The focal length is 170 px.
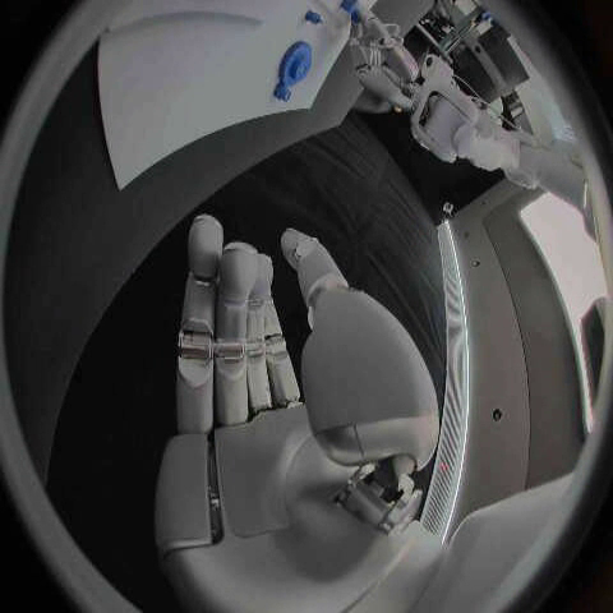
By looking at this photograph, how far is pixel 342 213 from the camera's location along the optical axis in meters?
1.104

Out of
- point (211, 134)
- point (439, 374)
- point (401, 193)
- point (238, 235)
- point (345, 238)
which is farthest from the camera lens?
point (401, 193)

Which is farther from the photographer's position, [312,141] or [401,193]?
[401,193]

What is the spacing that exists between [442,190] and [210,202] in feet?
11.025

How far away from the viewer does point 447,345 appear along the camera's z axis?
1.602 meters

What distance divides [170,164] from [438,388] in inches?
83.96

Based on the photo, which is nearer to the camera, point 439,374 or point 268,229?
point 268,229

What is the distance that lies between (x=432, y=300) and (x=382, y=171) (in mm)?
1315

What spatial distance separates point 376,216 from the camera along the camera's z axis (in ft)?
4.319

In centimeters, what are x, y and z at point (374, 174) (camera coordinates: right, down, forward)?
(77.4, -111.6, 152.3)

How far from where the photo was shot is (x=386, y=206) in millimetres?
1464

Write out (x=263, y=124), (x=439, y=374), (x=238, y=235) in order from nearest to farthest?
(x=263, y=124), (x=238, y=235), (x=439, y=374)

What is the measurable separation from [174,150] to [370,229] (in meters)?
1.346

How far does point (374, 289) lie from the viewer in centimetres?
110.9

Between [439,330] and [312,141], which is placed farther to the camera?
[439,330]

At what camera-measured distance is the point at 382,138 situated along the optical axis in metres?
2.034

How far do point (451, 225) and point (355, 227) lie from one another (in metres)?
2.593

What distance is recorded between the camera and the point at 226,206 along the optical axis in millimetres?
729

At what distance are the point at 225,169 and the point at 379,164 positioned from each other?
214.5 centimetres

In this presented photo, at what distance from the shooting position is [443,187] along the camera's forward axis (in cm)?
202.3

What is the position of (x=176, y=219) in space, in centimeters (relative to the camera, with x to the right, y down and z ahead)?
(-17.9, -10.1, 19.8)

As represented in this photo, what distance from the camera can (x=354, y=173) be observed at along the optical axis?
1.316m

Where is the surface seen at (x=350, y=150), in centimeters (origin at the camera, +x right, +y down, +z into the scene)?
(48.7, -124.3, 140.6)
